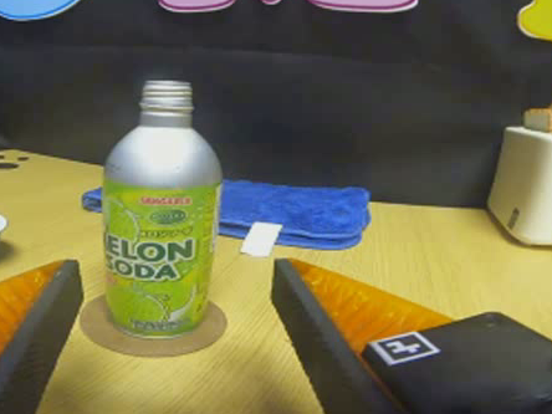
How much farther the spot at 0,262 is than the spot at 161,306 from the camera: 2 inches.
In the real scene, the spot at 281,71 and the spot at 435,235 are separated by 12 inches, point to point.
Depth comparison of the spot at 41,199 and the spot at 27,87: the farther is the spot at 27,87.
